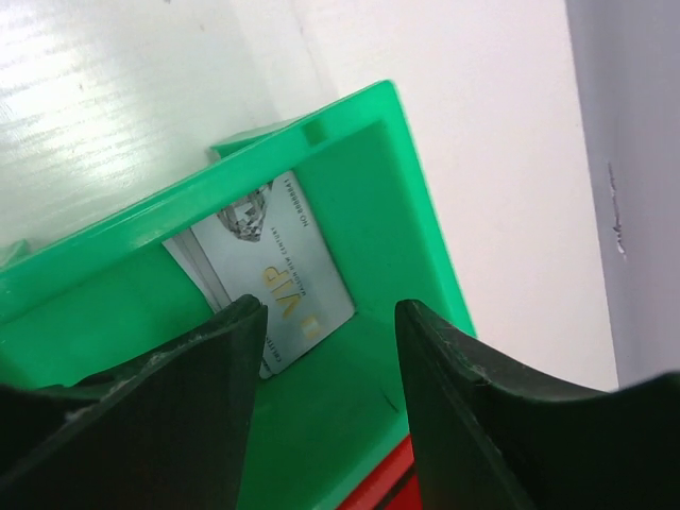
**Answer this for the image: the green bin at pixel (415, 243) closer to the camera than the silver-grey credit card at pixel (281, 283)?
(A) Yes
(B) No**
A

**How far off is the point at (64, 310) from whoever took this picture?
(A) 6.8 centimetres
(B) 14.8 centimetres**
B

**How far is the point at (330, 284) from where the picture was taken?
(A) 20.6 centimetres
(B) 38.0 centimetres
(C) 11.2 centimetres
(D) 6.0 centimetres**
A

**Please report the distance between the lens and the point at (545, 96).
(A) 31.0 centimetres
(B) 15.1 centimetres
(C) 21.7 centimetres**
A

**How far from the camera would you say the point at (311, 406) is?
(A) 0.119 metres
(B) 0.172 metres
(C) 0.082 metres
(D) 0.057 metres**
B

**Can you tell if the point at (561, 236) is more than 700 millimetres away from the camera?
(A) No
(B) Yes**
A

